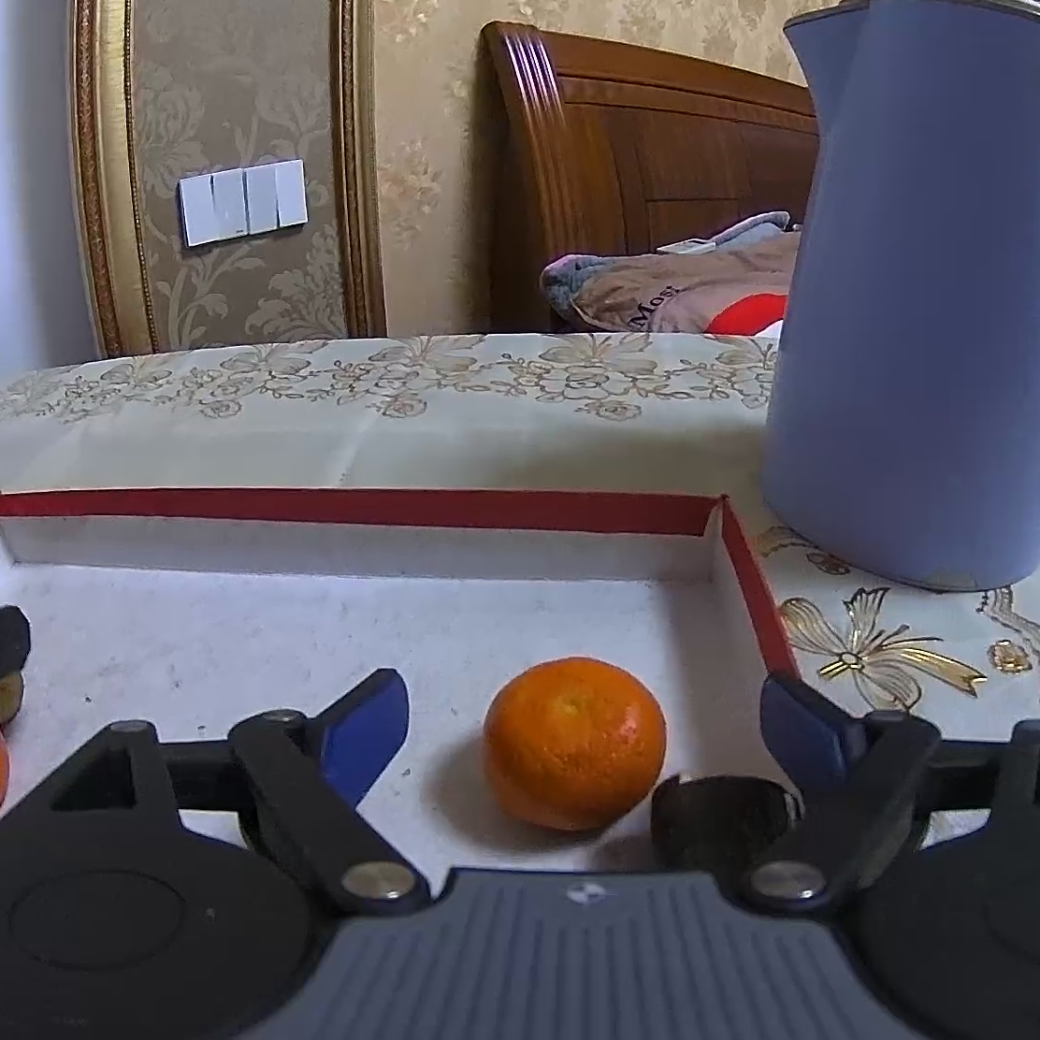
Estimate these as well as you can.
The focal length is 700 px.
Question: Is the breadth of the mandarin at (573, 742) smaller than 7 cm? Yes or no?
Answer: yes

Question: Looking at this photo, what's the depth of the red-rimmed tray at (361, 510)? Round it.
Answer: 24 cm

